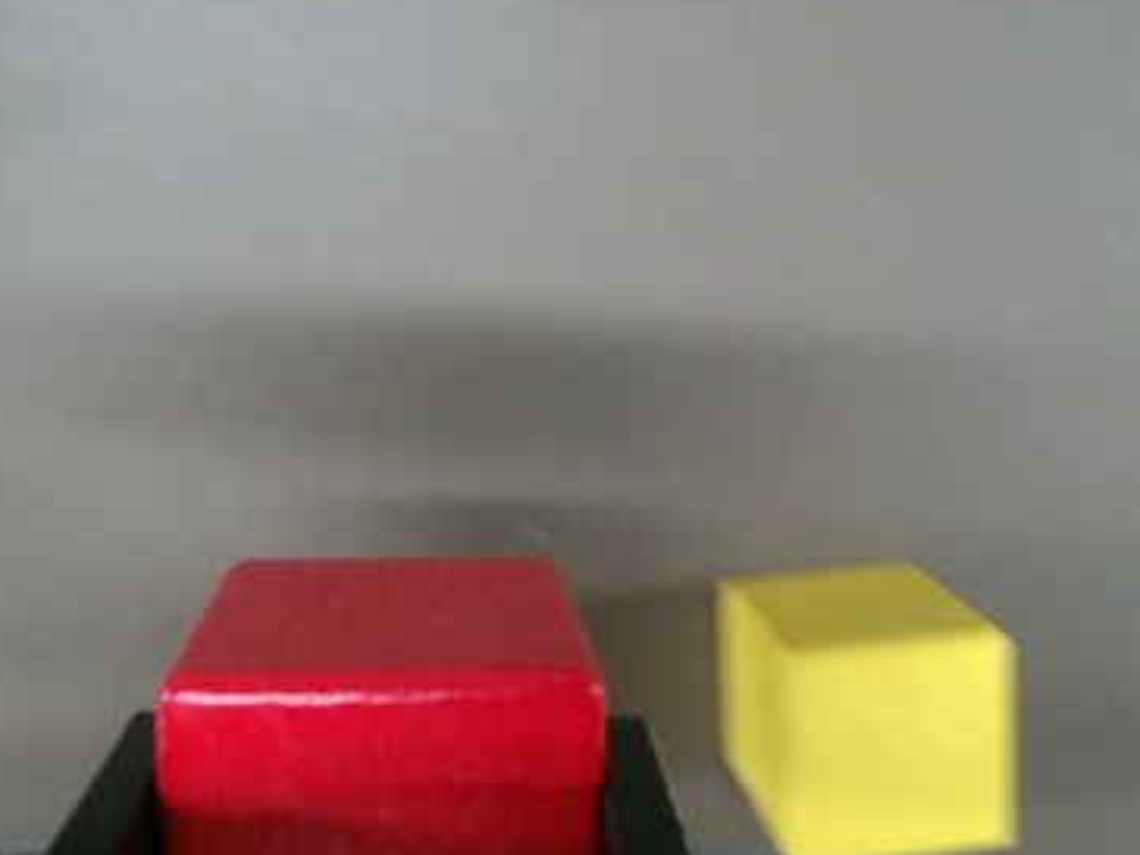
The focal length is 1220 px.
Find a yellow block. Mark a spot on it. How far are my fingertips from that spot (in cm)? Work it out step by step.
Where the fingertips would meet: pixel (387, 779), depth ≈ 16.4 cm
Yellow block: pixel (869, 690), depth ≈ 25.7 cm
Forward = object depth - fingertip depth = 25.7 - 16.4 = 9.3 cm
Right of the fingertips ≈ 9.6 cm
Down from the fingertips ≈ 1.6 cm
Distance = √(forward² + right² + down²) = √(9.3² + 9.6² + 1.6²) = 13.5 cm
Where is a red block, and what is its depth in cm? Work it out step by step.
Pixel: (380, 728)
Edge pixels: (164, 808), (599, 808)
Size in pixels = 599 - 164 = 435 px
True size ≈ 4.9 cm
Depth = focal length · true size / size in pixels = 1220 · 4.9 / 435 = 13.7 cm
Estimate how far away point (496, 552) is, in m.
0.297
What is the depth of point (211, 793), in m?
0.136
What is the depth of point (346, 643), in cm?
14.7
